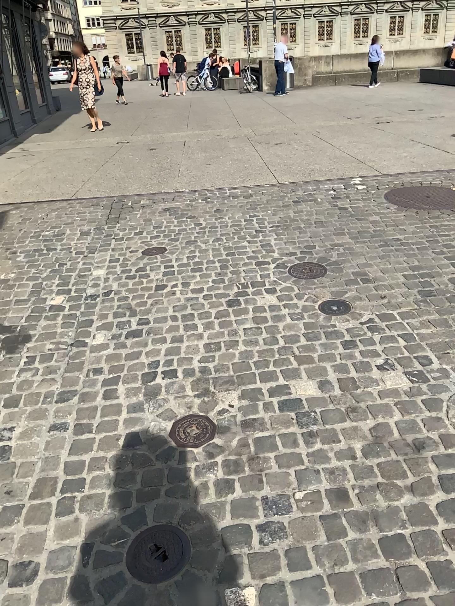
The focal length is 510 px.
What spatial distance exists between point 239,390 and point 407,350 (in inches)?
34.1

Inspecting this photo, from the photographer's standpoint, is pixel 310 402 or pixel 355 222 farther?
pixel 355 222

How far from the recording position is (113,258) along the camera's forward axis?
376 centimetres

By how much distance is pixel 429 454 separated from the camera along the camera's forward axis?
1.91 meters

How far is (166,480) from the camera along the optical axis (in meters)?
1.89

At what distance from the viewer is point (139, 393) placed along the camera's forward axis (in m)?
2.37

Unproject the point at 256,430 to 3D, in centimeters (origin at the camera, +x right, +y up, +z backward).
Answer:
(12, -56, -209)

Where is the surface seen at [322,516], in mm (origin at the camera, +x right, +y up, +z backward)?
(322, -740, -1699)

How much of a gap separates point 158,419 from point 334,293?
140cm

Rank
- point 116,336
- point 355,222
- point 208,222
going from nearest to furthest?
point 116,336
point 355,222
point 208,222

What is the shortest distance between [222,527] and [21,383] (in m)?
1.31

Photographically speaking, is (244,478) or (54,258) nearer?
(244,478)

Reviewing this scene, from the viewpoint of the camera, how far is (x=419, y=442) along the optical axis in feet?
6.42

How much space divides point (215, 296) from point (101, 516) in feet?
5.31

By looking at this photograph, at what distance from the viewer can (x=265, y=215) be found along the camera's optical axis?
435 cm

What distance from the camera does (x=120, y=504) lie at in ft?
5.94

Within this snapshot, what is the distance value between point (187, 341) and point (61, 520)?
1.15 meters

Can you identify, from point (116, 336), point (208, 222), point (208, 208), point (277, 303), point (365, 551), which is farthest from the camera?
point (208, 208)

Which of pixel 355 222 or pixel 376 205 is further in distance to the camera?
pixel 376 205

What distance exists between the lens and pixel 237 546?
1.62 m

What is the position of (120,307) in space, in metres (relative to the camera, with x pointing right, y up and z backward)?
(-0.65, -0.07, -3.09)

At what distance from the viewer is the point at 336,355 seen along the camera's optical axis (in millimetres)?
2508

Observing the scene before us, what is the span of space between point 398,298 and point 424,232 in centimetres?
106
